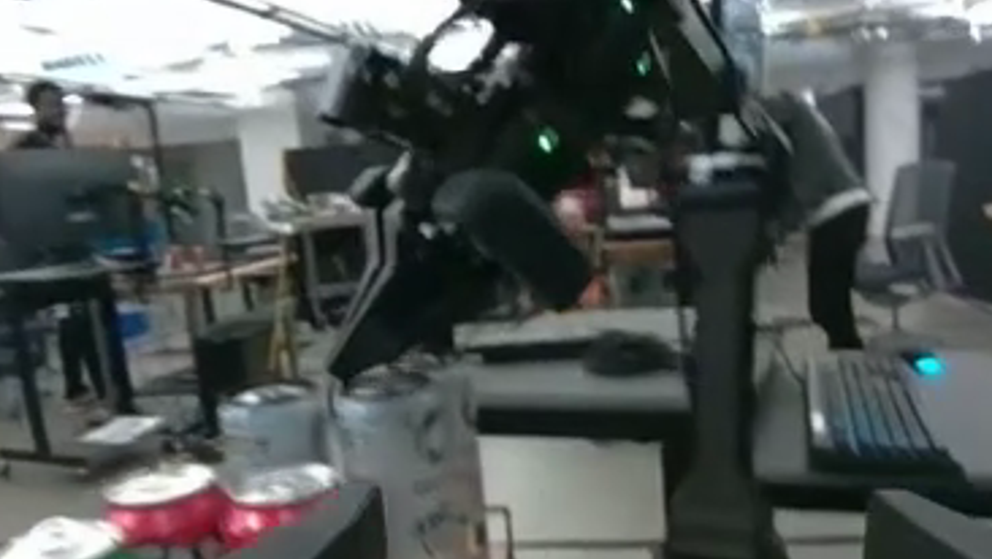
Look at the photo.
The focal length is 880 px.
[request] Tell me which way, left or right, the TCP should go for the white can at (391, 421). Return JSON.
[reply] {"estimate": "left"}
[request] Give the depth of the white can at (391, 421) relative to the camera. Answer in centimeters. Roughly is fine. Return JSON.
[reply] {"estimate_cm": 47}
